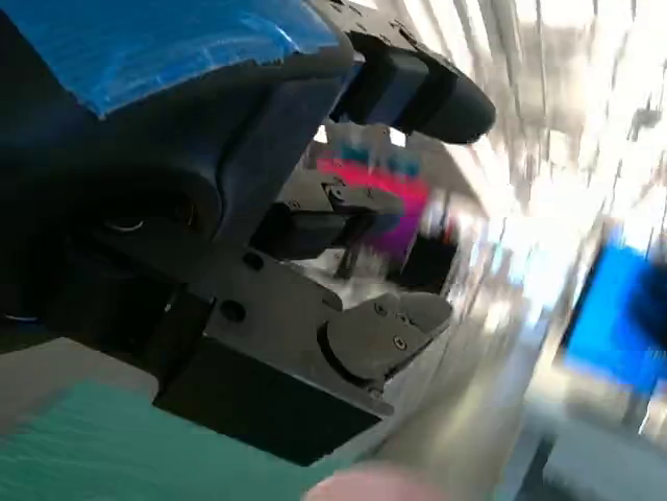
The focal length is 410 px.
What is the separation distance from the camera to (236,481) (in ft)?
1.298

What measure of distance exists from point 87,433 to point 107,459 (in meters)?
0.039

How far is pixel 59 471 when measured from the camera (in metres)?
0.322

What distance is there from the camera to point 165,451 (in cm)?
39.7

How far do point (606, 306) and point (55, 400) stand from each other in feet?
3.787

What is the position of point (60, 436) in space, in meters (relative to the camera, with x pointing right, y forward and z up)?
(-0.240, 0.358, -0.162)

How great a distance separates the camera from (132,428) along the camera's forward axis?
41.0cm

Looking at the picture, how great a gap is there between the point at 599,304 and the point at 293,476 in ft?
3.091

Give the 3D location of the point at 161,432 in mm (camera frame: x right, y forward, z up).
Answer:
(-178, 423, -187)

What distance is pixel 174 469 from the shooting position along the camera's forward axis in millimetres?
378

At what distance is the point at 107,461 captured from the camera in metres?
0.353

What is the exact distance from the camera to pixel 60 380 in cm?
43.6

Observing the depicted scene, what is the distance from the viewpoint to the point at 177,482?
1.191ft

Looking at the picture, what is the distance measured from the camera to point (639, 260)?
3.363 feet

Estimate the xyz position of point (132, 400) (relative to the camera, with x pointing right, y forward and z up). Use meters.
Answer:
(-0.225, 0.458, -0.166)
